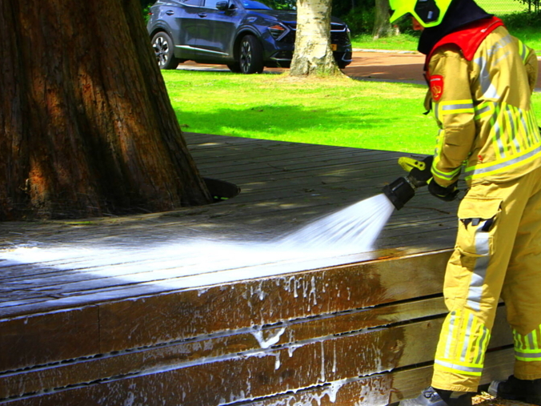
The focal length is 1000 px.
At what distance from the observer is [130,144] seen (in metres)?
5.59

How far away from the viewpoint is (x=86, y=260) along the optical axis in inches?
165

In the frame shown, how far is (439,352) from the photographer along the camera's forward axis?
405 centimetres

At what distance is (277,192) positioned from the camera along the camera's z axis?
595 cm

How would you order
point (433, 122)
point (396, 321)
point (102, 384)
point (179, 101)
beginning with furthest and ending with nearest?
point (179, 101)
point (433, 122)
point (396, 321)
point (102, 384)

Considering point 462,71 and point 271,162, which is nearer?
point 462,71

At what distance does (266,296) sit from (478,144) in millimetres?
1051

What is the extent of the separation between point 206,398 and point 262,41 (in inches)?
625

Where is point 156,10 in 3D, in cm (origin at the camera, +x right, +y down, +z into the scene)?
(-239, -404, 2131)

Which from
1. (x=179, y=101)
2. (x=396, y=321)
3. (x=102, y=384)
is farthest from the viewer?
(x=179, y=101)

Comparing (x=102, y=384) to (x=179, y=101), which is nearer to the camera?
(x=102, y=384)

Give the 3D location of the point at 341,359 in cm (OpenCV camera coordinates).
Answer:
(29, 63, 401)

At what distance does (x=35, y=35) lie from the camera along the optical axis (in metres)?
5.31

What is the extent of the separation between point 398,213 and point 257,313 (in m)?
1.67

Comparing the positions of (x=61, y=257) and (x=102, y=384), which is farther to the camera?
(x=61, y=257)

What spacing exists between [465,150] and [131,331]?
1.48 meters

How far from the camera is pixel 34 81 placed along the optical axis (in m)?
5.32

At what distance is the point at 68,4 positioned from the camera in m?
5.36

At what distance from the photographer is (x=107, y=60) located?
5.51m

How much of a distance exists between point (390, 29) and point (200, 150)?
24.2 metres

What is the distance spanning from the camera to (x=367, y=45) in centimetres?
3008

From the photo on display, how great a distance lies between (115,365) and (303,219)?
1809mm

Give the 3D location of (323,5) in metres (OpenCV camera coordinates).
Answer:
(0.91, -3.37, 17.11)
